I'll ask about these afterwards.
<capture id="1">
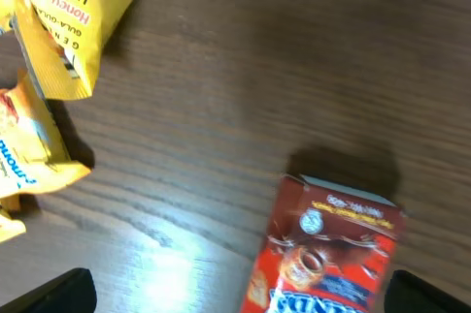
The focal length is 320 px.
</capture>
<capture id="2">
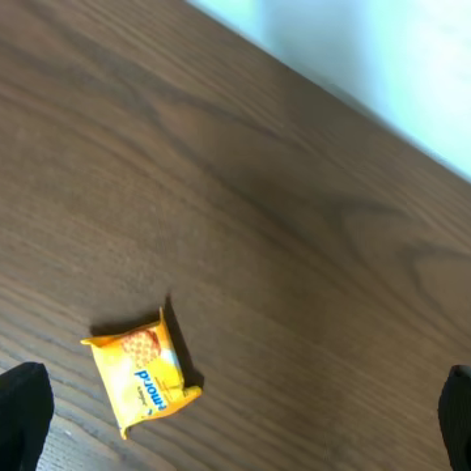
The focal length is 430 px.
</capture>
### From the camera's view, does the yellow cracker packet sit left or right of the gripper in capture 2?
left

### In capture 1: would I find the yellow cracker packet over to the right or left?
left

